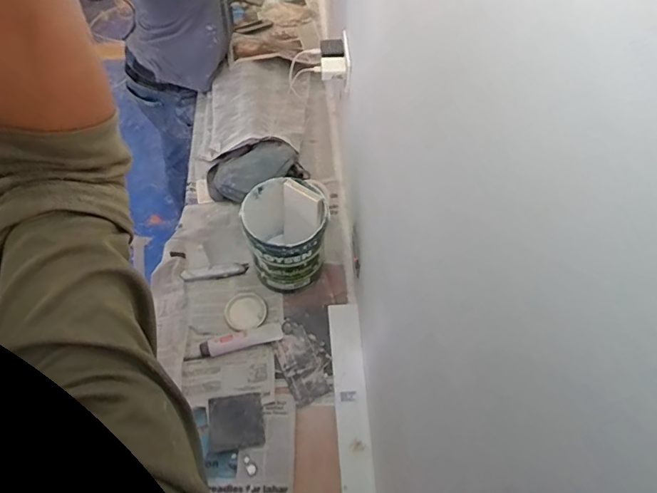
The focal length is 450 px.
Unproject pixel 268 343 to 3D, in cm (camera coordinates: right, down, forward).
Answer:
(-13.5, 21.7, 102.1)

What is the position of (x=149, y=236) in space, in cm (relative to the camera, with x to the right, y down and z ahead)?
(-89.7, -4.8, 227.5)

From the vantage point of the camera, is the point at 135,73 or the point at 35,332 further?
the point at 135,73

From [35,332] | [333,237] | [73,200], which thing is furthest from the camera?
[333,237]

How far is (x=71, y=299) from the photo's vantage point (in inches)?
9.53

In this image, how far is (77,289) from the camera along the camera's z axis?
0.804ft

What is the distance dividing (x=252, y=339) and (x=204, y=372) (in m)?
0.121

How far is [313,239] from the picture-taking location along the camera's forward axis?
923 millimetres

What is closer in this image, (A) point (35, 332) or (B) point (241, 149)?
(A) point (35, 332)

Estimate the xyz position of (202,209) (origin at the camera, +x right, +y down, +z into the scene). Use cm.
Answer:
(-33.8, -10.0, 121.5)

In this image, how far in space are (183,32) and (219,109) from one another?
8.64 inches

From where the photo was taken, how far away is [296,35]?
1.630m

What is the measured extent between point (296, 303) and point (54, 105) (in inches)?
34.84

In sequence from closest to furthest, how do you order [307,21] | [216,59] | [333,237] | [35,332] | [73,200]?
1. [35,332]
2. [73,200]
3. [333,237]
4. [216,59]
5. [307,21]

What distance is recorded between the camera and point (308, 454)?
947mm

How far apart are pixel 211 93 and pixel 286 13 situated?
19.34 inches

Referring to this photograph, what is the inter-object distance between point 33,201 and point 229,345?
786 mm

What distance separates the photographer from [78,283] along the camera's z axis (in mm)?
246

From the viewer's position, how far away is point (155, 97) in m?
1.452

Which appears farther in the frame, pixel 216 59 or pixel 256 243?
pixel 216 59

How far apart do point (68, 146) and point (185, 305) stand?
0.843 m

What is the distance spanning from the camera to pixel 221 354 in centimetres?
99.5

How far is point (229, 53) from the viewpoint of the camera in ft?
4.766
